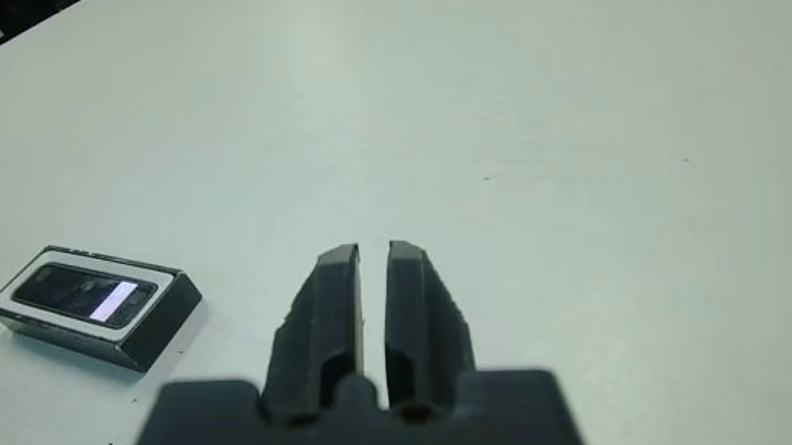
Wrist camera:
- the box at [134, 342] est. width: 5.2 cm
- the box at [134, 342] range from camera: 21.1 cm
